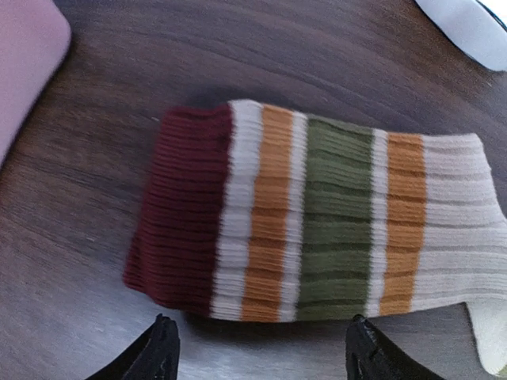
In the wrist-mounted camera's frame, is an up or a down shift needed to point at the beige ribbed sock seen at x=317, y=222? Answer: up
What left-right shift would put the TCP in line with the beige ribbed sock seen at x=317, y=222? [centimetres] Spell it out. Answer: right: two centimetres
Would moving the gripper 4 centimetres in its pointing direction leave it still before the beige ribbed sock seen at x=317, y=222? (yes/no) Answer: no
